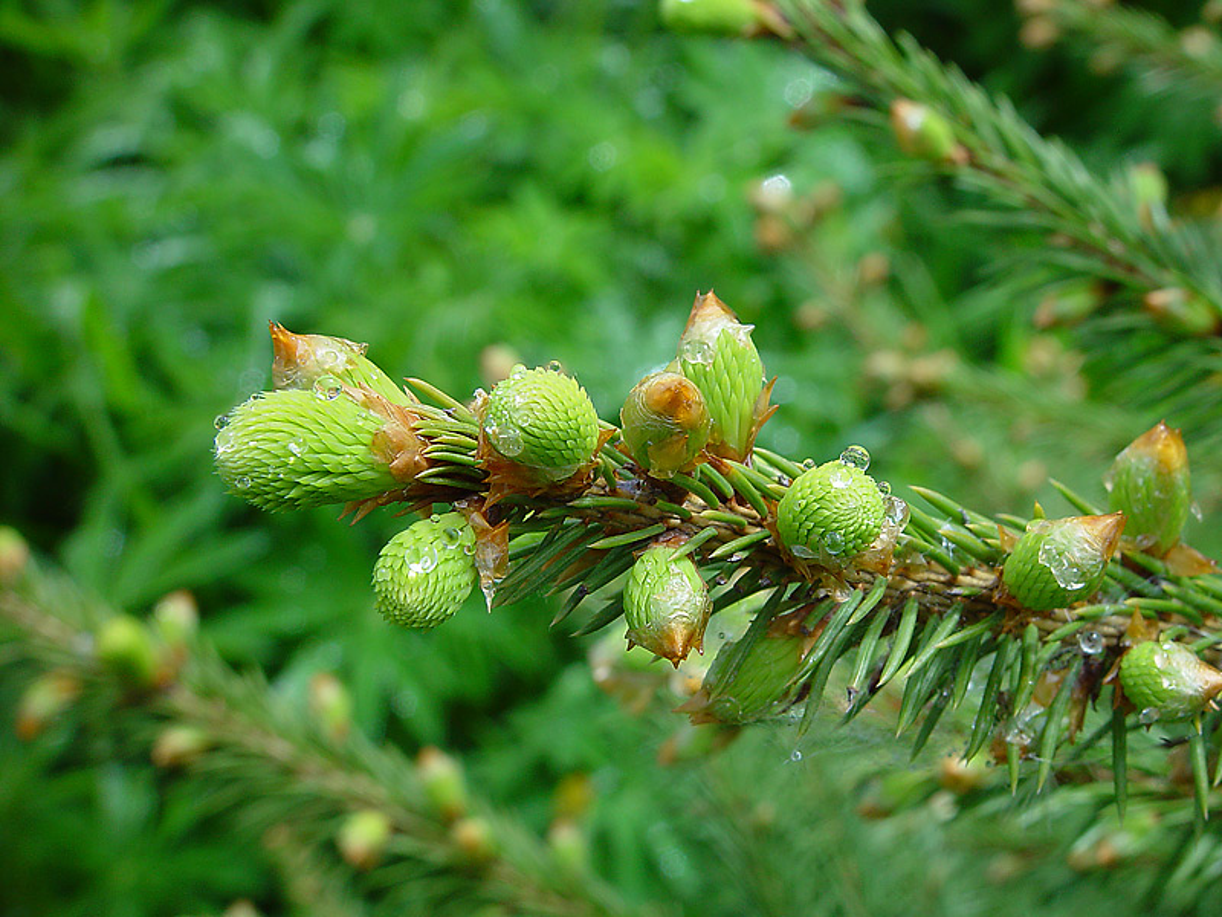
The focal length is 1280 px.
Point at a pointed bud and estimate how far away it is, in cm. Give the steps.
Position in the image: (315, 448)
Endpoints: (216, 451), (419, 445)
Span in pixels = √((419 − 216)² + (451 − 445)²) = 203 px
Physical span ≈ 2.1 cm
Depth = focal length × physical span / span in pixels = 1280 × 2.1 / 203 = 13.2 cm
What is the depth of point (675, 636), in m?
0.127
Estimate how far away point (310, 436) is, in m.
0.132
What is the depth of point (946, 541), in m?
0.149
